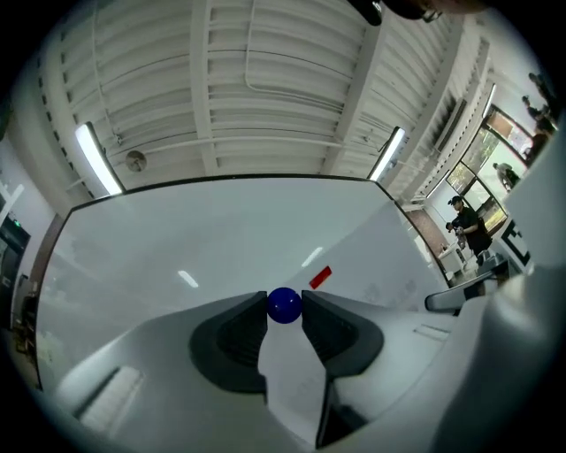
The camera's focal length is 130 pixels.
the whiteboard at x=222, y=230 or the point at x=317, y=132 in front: the whiteboard at x=222, y=230
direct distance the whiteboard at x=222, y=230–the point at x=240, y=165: 1.5 m
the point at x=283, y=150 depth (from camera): 1.5 m
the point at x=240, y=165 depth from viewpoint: 1.5 m
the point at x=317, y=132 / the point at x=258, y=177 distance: 1.5 m
